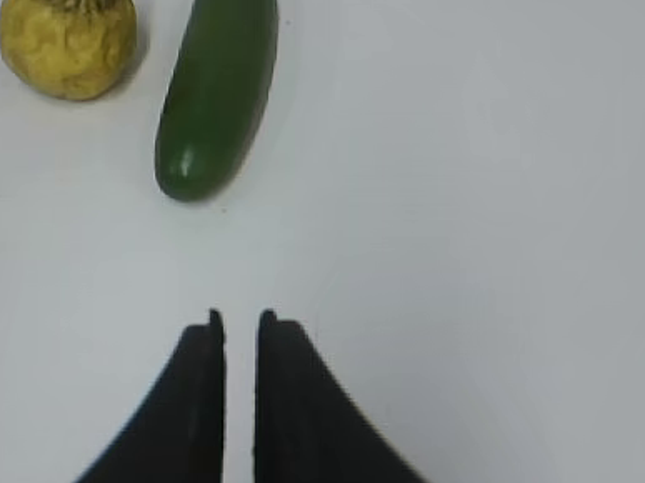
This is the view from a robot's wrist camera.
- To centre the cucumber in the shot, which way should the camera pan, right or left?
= left
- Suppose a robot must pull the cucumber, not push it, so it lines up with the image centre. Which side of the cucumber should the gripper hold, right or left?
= right
